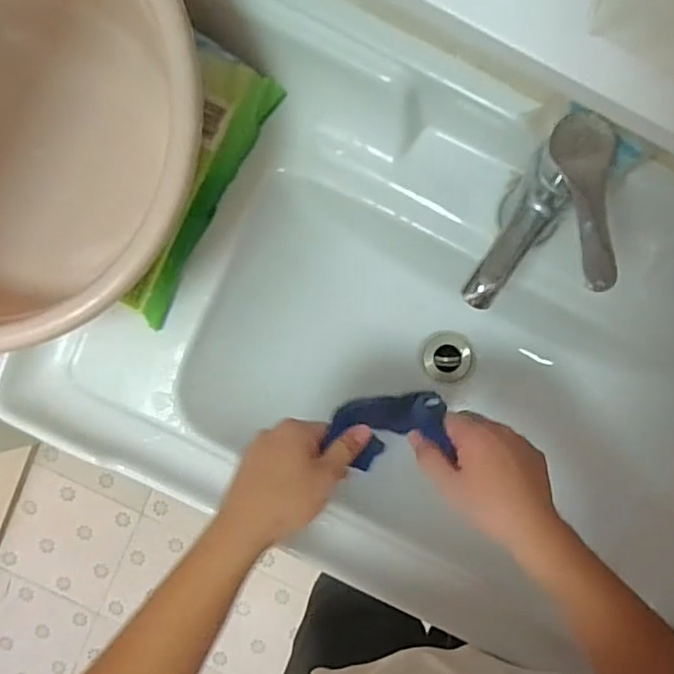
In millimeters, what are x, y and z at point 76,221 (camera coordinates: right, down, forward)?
(-251, -104, 635)

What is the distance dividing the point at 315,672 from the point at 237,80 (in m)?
0.572

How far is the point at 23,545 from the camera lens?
147.0 centimetres

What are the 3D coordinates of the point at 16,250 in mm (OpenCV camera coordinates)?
(-296, -72, 608)

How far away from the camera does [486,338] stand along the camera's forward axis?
28.31 inches

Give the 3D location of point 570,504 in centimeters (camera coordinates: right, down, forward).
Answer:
(27.8, 20.1, 66.1)

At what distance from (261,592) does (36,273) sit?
1076 millimetres

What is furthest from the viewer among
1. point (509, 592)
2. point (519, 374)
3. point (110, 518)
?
point (110, 518)

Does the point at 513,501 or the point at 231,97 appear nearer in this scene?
the point at 513,501

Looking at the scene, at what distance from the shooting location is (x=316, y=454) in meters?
0.443

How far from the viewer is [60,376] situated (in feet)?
2.091

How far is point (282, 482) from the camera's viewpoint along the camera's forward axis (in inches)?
16.81

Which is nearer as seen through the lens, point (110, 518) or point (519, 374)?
point (519, 374)

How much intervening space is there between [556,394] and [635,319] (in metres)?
0.126

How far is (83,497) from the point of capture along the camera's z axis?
1471 millimetres

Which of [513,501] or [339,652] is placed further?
[339,652]

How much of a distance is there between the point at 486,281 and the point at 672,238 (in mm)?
213

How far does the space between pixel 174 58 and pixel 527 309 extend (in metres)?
0.428

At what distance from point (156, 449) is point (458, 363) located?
367mm

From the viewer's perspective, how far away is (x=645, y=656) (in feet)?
1.216

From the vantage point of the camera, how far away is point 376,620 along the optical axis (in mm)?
795

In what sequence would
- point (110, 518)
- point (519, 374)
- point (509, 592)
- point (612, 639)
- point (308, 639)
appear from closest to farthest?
point (612, 639)
point (509, 592)
point (519, 374)
point (308, 639)
point (110, 518)

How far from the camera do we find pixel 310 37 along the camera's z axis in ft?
1.886
